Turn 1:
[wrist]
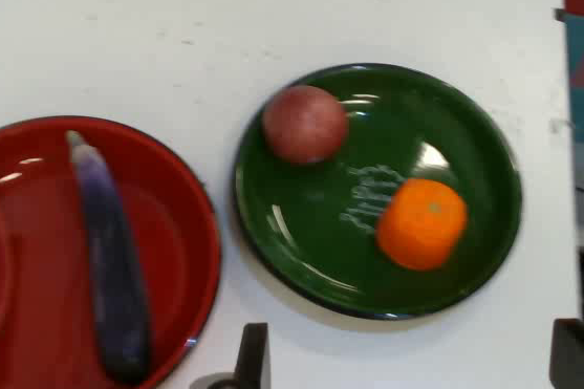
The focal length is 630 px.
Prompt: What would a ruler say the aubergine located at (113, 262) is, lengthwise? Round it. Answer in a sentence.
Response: Physically, the aubergine located at (113, 262) is about 18 centimeters in length.

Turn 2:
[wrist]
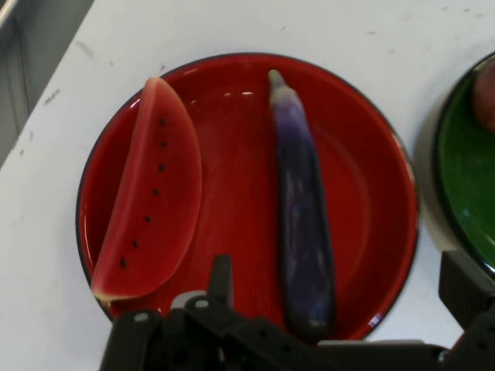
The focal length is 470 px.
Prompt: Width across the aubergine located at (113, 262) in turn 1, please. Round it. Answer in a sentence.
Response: For the aubergine located at (113, 262) in turn 1, the width is 3 centimeters.

